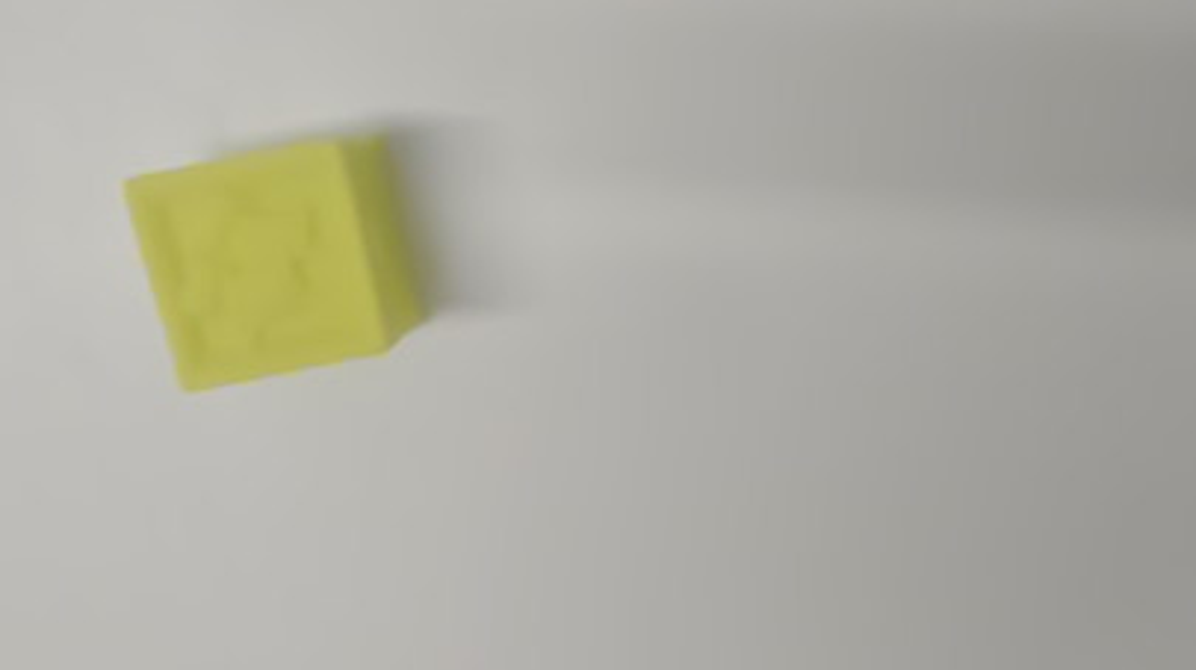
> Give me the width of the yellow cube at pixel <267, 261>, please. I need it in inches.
2.9 inches wide.
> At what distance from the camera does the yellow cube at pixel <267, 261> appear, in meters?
It's about 0.373 meters away.
